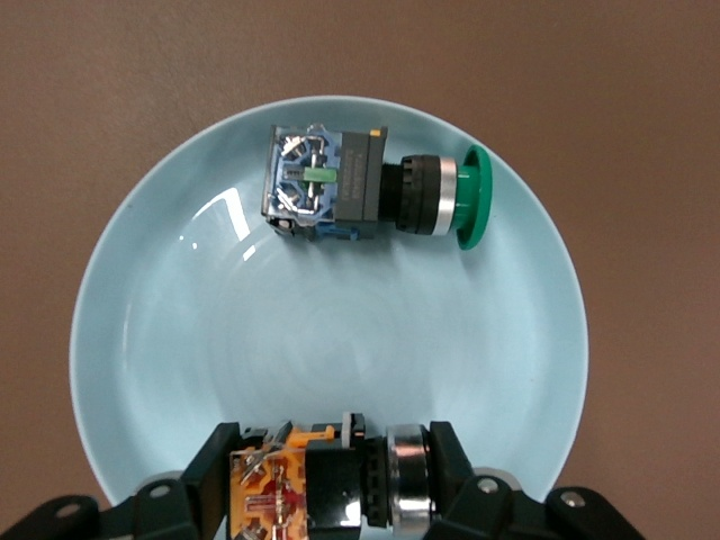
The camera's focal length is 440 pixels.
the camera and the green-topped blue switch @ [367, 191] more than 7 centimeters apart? Yep
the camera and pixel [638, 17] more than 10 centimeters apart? Yep
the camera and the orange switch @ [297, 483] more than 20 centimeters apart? Nope
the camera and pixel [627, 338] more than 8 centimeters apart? Yep
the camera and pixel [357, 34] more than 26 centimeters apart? Nope
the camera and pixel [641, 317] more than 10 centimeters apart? Yep
